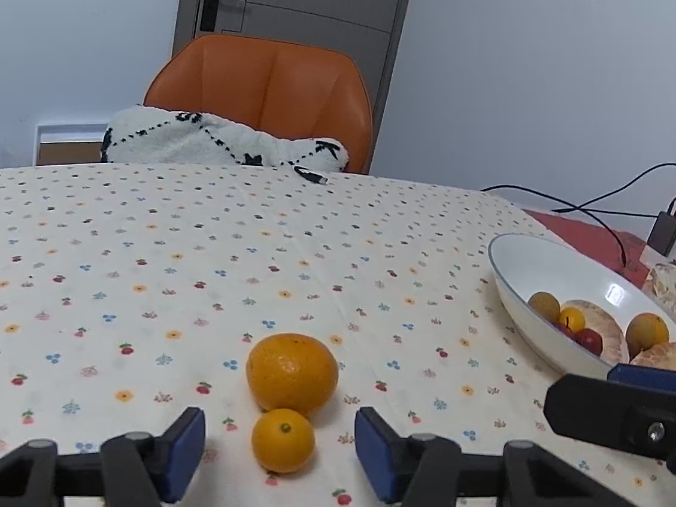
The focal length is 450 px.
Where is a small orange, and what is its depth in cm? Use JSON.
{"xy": [284, 440], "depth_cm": 15.7}
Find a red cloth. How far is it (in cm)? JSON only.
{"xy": [587, 237], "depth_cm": 55.7}
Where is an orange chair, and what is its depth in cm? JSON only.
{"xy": [269, 85], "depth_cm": 86.7}
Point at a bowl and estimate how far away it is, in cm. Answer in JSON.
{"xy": [527, 258], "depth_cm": 33.8}
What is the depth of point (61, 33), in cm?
118.6
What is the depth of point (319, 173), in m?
0.511
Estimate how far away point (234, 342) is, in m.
0.229
